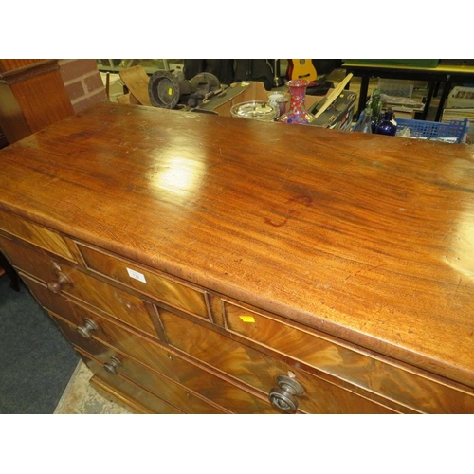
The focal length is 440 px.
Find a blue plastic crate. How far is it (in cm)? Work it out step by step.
Location: (430, 129)
Edge pixels: (355, 123), (466, 133)
Apparent span = sqrt((466 - 355)^2 + (133 - 123)^2) = 111 px
True span: about 45.6 cm
Distance from the camera = focal length * true span / apparent span = 440 * 45.6 / 111 = 180.8 cm
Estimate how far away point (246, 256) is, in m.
0.863
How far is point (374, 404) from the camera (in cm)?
85.9
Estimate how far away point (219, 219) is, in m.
0.930
